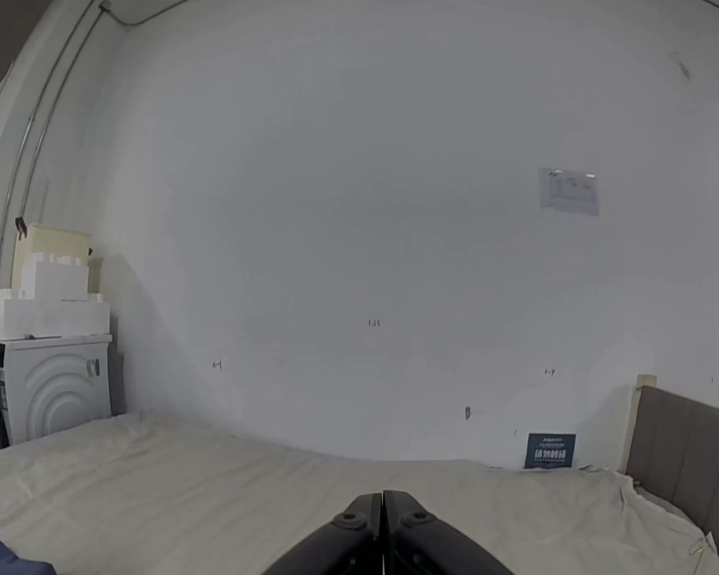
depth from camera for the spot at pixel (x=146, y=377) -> around 141.5 cm
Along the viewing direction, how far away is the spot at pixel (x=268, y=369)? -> around 125.2 cm
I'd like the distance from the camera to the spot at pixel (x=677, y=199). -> around 93.3 cm
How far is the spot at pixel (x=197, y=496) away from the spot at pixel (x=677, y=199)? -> around 184.7 cm
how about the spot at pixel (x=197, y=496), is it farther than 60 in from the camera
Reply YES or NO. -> NO
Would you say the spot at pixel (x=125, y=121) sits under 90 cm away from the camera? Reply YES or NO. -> NO
